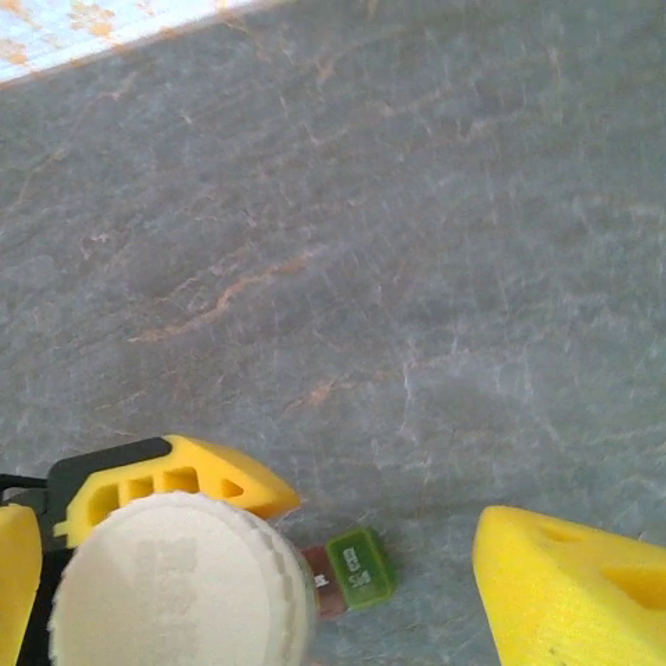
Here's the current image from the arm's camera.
Straight-line range from the fingertips to the white ribbed cap at (181, 582): 0.6 in.
